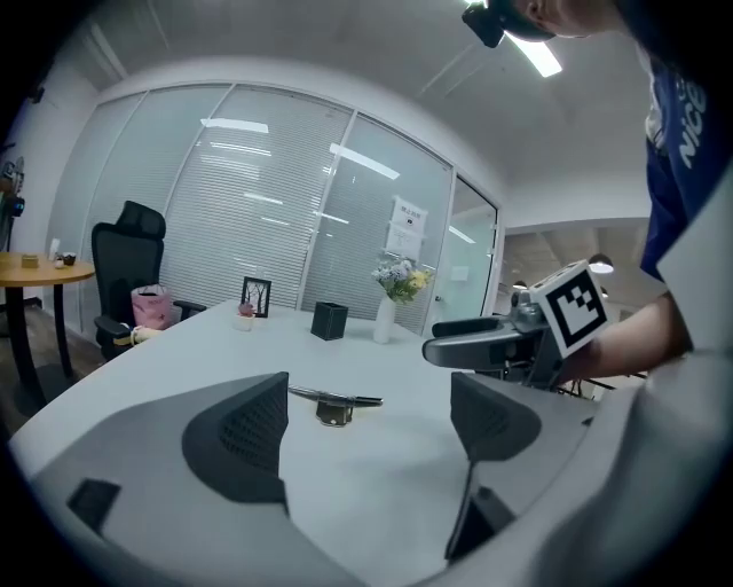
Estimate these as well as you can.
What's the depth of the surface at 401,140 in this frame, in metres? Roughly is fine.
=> 1.2
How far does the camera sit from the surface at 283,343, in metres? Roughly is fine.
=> 0.5
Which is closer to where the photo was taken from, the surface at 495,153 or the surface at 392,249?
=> surface at 392,249
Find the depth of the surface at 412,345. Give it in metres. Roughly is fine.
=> 0.7
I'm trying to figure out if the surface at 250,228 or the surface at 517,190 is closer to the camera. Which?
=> surface at 250,228
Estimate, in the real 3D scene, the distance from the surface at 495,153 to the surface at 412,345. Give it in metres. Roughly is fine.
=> 2.9
